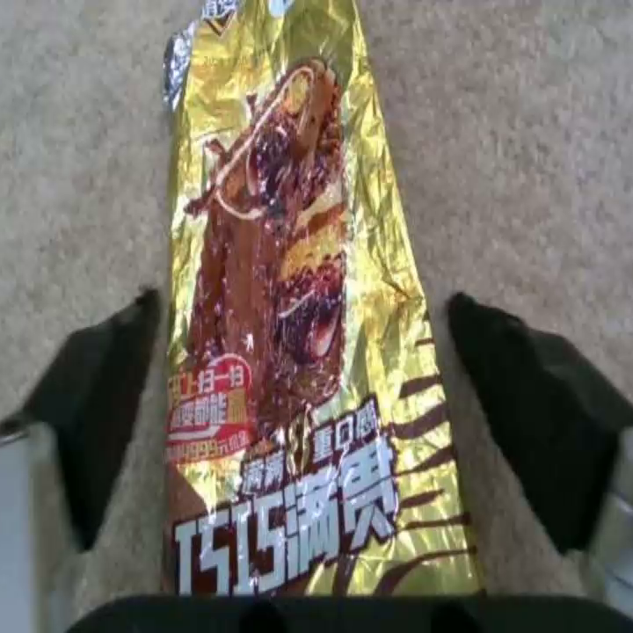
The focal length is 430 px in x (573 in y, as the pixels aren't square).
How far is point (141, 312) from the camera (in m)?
0.11
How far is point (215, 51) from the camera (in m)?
0.15
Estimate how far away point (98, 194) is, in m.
0.14
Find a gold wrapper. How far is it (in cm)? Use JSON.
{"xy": [312, 471], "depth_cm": 9.6}
